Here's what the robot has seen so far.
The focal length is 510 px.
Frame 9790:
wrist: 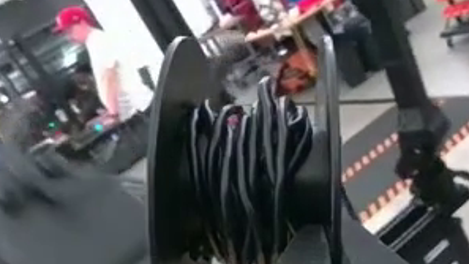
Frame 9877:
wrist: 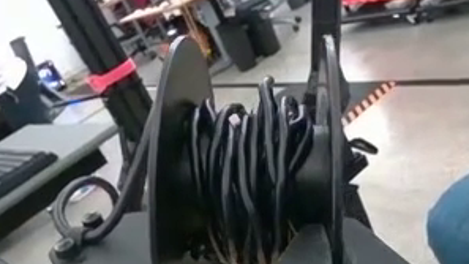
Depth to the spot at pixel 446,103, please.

Roughly 245.2 cm.

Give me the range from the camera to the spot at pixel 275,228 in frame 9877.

Roughly 11.4 cm.

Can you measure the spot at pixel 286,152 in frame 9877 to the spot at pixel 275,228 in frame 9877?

Roughly 1.7 cm.

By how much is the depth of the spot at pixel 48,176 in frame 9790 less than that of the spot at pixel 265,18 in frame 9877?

435.8 cm.

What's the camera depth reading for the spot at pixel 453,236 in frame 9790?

Roughly 75.1 cm.

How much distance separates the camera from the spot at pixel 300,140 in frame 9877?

Roughly 11.9 cm.

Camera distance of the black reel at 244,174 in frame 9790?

Roughly 11.9 cm.

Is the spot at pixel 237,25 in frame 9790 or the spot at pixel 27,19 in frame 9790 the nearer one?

The spot at pixel 27,19 in frame 9790.

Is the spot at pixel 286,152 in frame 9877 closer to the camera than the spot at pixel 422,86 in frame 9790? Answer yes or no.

Yes.

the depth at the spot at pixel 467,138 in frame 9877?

Roughly 210.8 cm.

